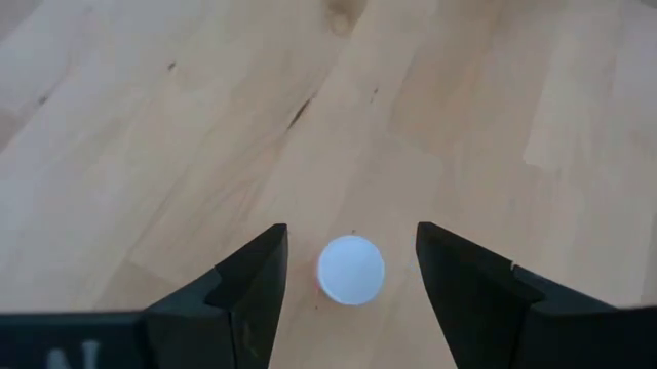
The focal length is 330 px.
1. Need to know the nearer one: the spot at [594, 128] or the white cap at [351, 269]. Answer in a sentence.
The nearer to the camera, of the spot at [594, 128] and the white cap at [351, 269], is the white cap at [351, 269].
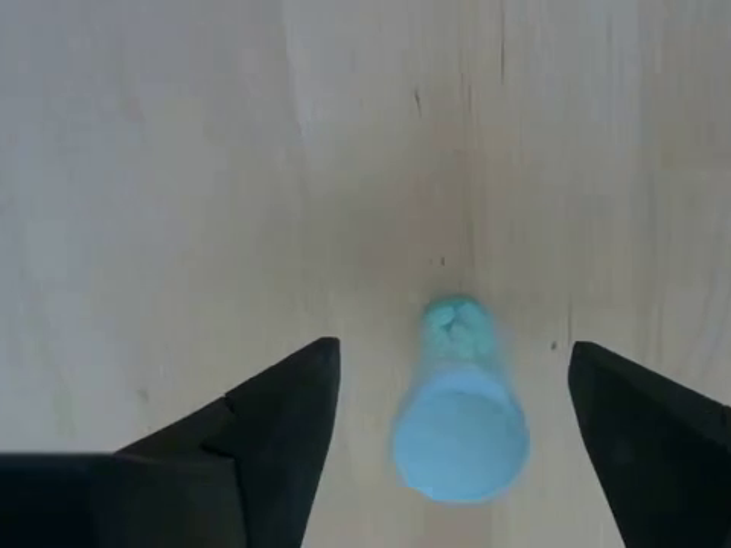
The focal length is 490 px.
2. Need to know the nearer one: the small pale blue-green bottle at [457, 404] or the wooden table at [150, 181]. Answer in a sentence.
The nearer to the camera, of the small pale blue-green bottle at [457, 404] and the wooden table at [150, 181], is the small pale blue-green bottle.
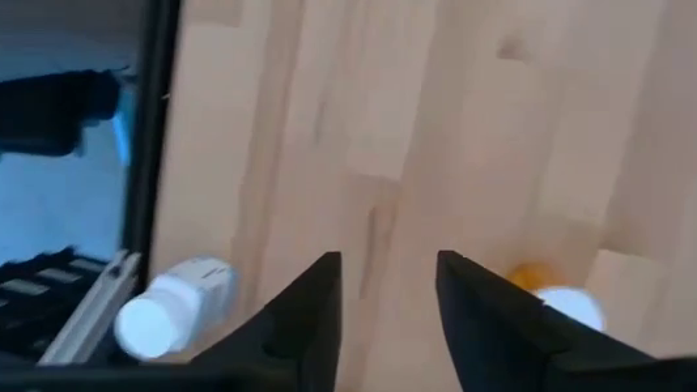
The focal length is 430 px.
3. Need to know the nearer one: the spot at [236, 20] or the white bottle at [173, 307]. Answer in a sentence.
The nearer to the camera, of the spot at [236, 20] and the white bottle at [173, 307], is the white bottle at [173, 307].
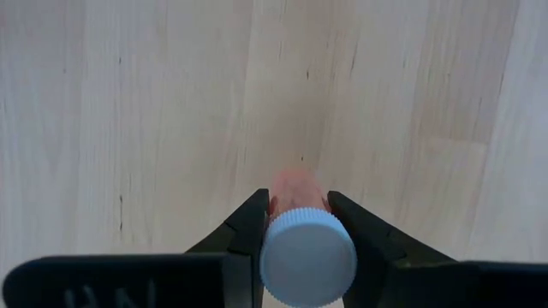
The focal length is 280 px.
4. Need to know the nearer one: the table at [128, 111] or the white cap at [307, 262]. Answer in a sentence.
The nearer to the camera, of the table at [128, 111] and the white cap at [307, 262], is the white cap.
